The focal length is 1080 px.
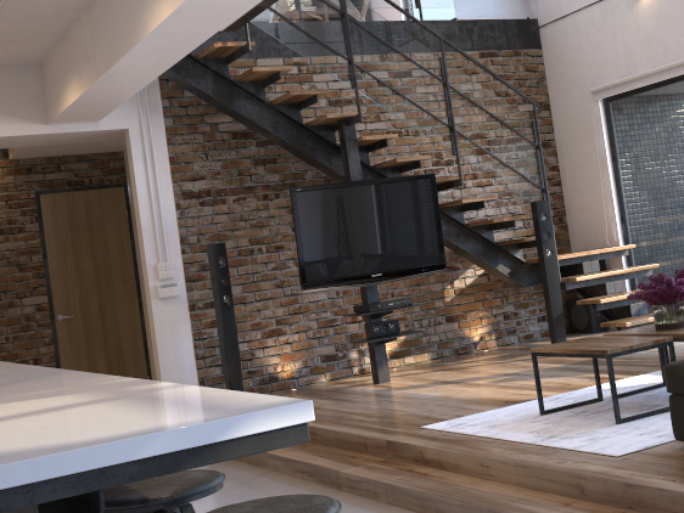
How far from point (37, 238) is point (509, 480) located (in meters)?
6.17

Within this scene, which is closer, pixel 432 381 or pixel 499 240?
pixel 432 381

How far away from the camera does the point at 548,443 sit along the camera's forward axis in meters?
4.80

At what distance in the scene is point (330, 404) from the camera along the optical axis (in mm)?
7355

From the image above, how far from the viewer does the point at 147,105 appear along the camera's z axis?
8301mm

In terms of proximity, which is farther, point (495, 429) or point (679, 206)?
point (679, 206)

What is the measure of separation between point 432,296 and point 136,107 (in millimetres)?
2920

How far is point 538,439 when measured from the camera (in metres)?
4.92

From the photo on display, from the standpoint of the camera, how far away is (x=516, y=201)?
31.8ft

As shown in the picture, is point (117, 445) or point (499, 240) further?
point (499, 240)

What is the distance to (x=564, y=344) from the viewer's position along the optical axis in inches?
217

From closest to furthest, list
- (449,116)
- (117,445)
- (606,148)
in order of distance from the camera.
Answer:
(117,445) < (449,116) < (606,148)

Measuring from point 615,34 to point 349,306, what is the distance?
3228 millimetres

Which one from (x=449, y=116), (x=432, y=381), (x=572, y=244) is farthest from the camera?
(x=572, y=244)

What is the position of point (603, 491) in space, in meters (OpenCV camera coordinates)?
(0.98, 0.88, 4.01)

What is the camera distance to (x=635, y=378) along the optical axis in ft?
20.8

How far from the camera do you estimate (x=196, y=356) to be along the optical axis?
8.36 metres

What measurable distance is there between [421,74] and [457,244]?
1.45 meters

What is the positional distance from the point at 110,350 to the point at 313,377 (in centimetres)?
213

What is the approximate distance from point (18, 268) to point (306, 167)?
271cm

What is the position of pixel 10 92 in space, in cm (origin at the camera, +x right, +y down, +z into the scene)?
(-237, -118, 791)

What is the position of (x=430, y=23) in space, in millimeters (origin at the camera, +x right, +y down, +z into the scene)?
(777, -2059, 9426)

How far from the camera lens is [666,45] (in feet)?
27.7
